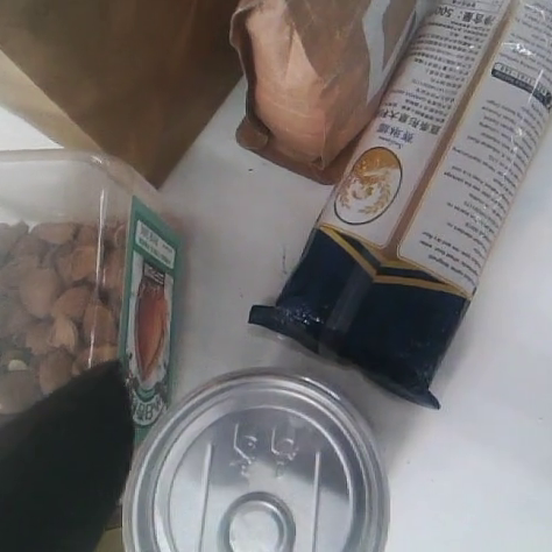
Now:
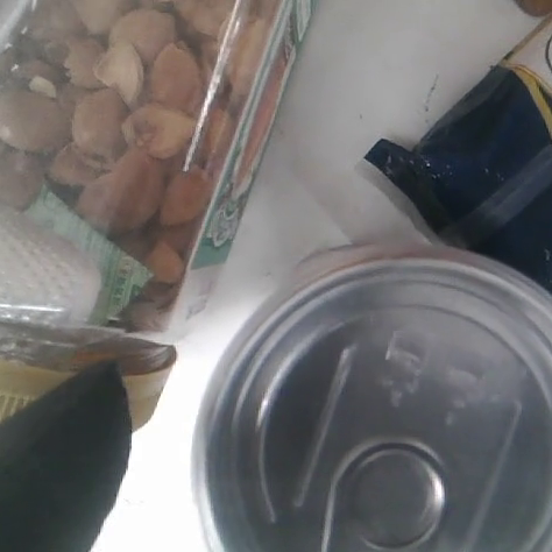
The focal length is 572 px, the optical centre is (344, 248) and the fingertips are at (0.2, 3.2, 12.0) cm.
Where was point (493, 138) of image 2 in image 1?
[318, 276]
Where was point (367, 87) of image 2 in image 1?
[238, 275]
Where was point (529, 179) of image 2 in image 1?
[352, 293]
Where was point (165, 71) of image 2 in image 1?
[90, 323]
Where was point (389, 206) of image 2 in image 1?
[283, 349]
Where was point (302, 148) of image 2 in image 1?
[206, 334]
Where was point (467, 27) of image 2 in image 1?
[292, 210]
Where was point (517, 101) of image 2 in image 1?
[326, 247]
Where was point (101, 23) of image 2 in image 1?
[44, 310]
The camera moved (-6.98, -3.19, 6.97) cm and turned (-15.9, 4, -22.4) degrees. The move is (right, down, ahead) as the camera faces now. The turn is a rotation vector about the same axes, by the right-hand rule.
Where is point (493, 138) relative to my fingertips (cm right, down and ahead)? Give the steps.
In image 1: (318, 276)
Lens distortion: small
Corrected for the turn = (318, 276) rotated by (15.9, -4, 22.4) degrees = (300, 98)
Parallax in x = 300 − 493 = -193 px
Pixels from centre = 300 − 344 = -44 px
Depth = (focal length × move right − pixels from centre × move ahead) ÷ parallax = (572 × (-6.98) − (-44) × 6.97) ÷ (-193) = (-3992.56 − (-306.68)) ÷ (-193) = -3685.88 ÷ (-193) = 19.1 cm
Right of the camera = (x − centre x) × depth ÷ focal length = (493 − 344) × 19.1 ÷ 572 = 5.0 cm
Down from the camera = (y − centre y) × depth ÷ focal length = (138 − 248) × 19.1 ÷ 572 = -3.7 cm
From the fingertips = (right, down, depth) − fingertips = (5.0, -3.7, 19.1) − (0.2, 3.2, 12.0) = (4.8, -6.9, 7.1) cm
Is that point where the fingertips would close? no
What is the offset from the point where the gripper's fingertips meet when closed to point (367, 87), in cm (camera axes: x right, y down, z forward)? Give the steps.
In image 1: (238, 275)
Lens distortion: small
Corrected for the turn = (238, 275) rotated by (15.9, -4, 22.4) degrees = (222, 64)
Parallax in x = 222 − 367 = -145 px
Pixels from centre = 222 − 344 = -122 px
Depth = (focal length × move right − pixels from centre × move ahead) ÷ parallax = (572 × (-6.98) − (-122) × 6.97) ÷ (-145) = (-3992.56 − (-850.34)) ÷ (-145) = -3142.22 ÷ (-145) = 21.7 cm
Right of the camera = (x − centre x) × depth ÷ focal length = (367 − 344) × 21.7 ÷ 572 = 0.9 cm
Down from the camera = (y − centre y) × depth ÷ focal length = (87 − 248) × 21.7 ÷ 572 = -6.1 cm
From the fingertips = (right, down, depth) − fingertips = (0.9, -6.1, 21.7) − (0.2, 3.2, 12.0) = (0.7, -9.3, 9.7) cm
Is that point where the fingertips would close? no
